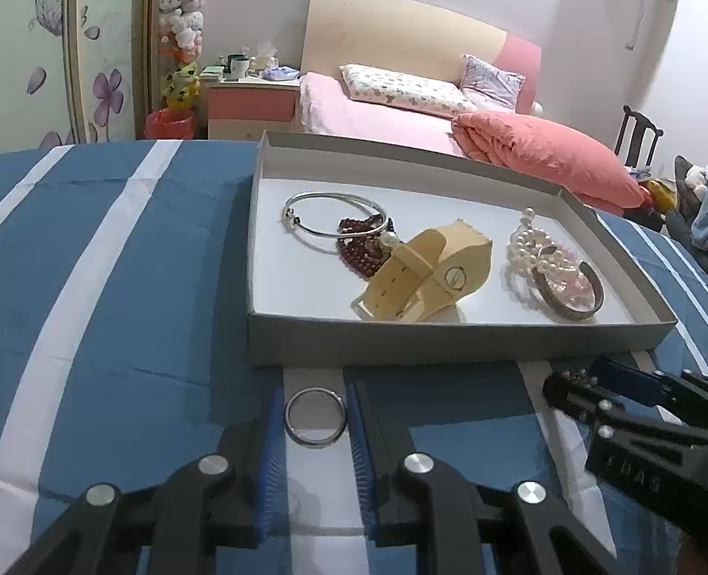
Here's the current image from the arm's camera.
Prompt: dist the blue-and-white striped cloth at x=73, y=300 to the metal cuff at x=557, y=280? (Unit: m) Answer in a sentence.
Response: The metal cuff at x=557, y=280 lies at a distance from the blue-and-white striped cloth at x=73, y=300 of about 0.315 metres.

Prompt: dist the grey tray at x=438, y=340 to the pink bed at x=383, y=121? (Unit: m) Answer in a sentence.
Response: The pink bed at x=383, y=121 lies at a distance from the grey tray at x=438, y=340 of about 1.440 metres.

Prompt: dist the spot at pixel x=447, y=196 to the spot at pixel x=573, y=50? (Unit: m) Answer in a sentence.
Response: The spot at pixel x=573, y=50 lies at a distance from the spot at pixel x=447, y=196 of about 2.640 metres.

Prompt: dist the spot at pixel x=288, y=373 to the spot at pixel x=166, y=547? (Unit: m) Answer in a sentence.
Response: The spot at pixel x=166, y=547 lies at a distance from the spot at pixel x=288, y=373 of about 0.116 metres.

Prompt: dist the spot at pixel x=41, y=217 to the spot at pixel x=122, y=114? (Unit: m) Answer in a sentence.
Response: The spot at pixel x=122, y=114 lies at a distance from the spot at pixel x=41, y=217 of about 1.713 metres.

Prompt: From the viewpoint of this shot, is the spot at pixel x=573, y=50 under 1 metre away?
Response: no

